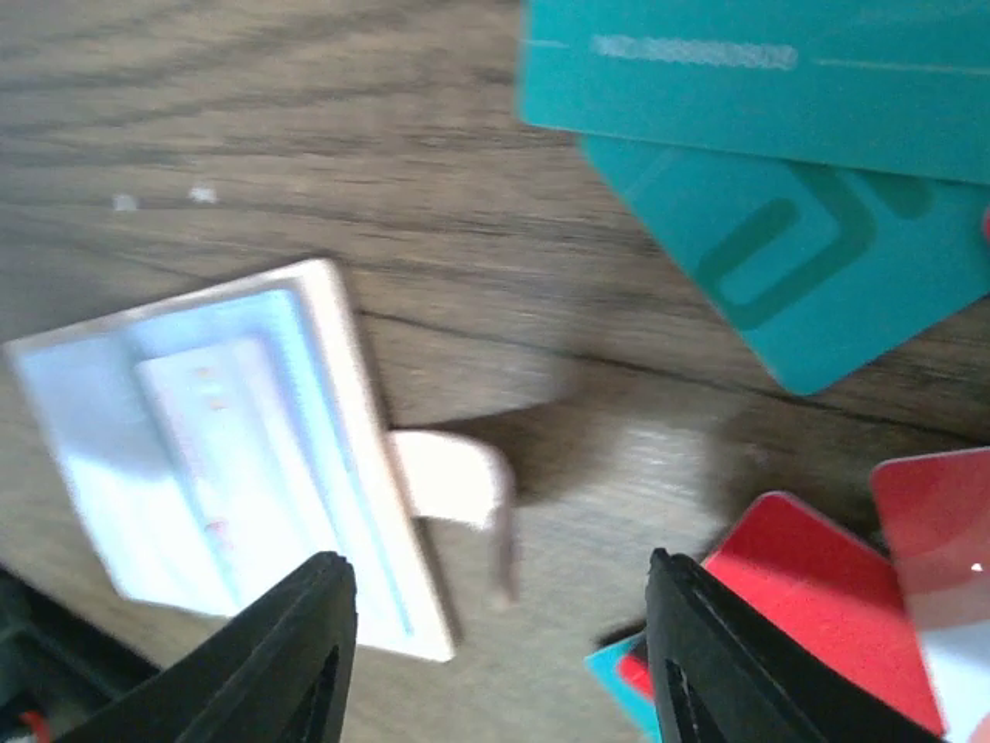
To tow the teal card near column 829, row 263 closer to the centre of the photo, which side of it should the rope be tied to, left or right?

left

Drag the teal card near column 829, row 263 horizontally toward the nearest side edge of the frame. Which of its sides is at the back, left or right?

left

